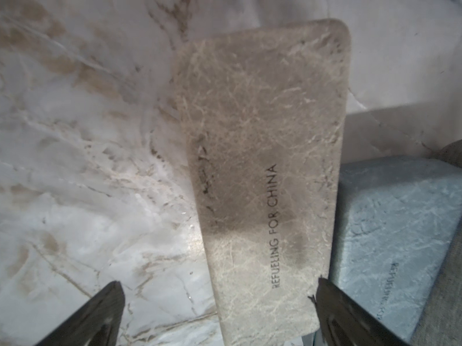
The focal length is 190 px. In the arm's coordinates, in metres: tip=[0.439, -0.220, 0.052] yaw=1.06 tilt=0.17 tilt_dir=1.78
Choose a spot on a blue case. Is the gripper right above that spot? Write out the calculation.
Blue case: at (395, 239)
Going straight down, the gripper lands at: (218, 288)
Offset right in the image ≈ 0.089 m
Offset up in the image ≈ 0.021 m
Image right, in the arm's axes = (cos(yaw), sin(yaw)) = (cos(1.06), sin(1.06)) = (0.489, 0.872)
Image up, in the arm's axes = (-sin(yaw), cos(yaw)) = (-0.872, 0.489)
Move = offset right × image right + offset up × image up = 0.089 × (0.489, 0.872) + 0.021 × (-0.872, 0.489) = (0.025, 0.088) m
Target = tip + move = (0.439, -0.220) + (0.025, 0.088) = (0.464, -0.132) m
Distance to move = √(0.025² + 0.088²) = 0.091 m
Lined up (within 0.02 m)? 0.091 ≥ 0.02, so no
